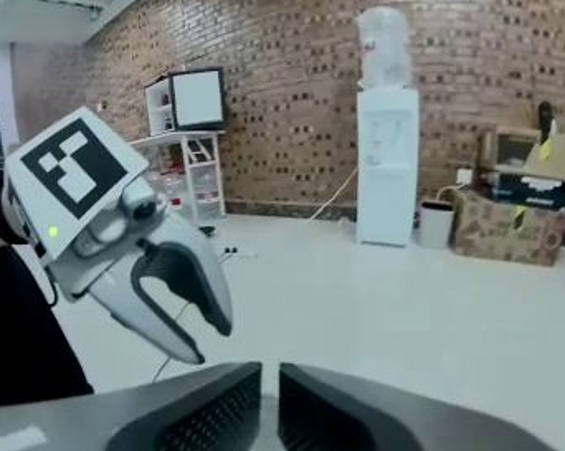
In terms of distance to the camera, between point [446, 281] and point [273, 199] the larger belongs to point [273, 199].
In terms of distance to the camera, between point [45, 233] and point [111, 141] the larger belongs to point [111, 141].
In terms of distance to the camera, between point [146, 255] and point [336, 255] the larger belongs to point [336, 255].
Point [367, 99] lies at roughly one hundred sixteen centimetres from the camera.
